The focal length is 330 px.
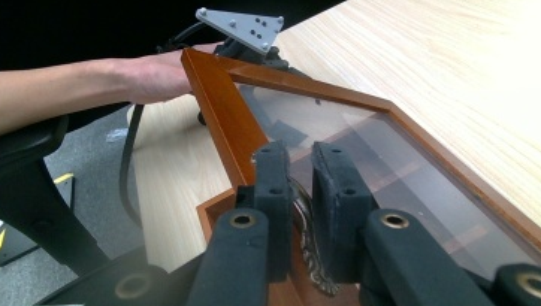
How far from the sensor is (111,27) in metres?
0.721

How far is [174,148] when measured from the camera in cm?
42.8

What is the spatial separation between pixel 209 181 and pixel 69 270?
1.153 meters

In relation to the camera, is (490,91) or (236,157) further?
(490,91)

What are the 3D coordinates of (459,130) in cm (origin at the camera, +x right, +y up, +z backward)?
(19.3, 2.3, -32.9)

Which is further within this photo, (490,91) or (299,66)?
(299,66)

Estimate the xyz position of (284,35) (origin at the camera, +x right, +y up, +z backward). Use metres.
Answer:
(0.023, 0.195, -0.533)

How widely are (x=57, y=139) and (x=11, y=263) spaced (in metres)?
1.321

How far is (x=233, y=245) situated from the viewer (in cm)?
6.3

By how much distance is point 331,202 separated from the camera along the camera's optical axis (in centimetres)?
8.1

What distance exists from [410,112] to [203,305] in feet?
1.176

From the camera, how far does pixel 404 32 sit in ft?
1.491

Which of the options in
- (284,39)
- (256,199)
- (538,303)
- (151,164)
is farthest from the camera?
(284,39)

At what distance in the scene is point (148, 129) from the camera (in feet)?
1.539

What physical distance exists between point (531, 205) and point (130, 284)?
317mm

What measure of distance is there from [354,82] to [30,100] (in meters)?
0.374

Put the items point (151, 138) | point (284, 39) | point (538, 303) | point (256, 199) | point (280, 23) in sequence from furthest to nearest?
point (284, 39)
point (151, 138)
point (280, 23)
point (256, 199)
point (538, 303)

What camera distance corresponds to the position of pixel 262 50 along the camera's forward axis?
0.303 metres

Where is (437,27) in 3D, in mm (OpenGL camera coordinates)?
(229, 173, -441)

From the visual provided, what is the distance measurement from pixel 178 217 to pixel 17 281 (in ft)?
4.304

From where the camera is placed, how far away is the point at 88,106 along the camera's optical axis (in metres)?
0.366

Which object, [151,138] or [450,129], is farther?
[151,138]

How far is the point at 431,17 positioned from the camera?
45.9 centimetres
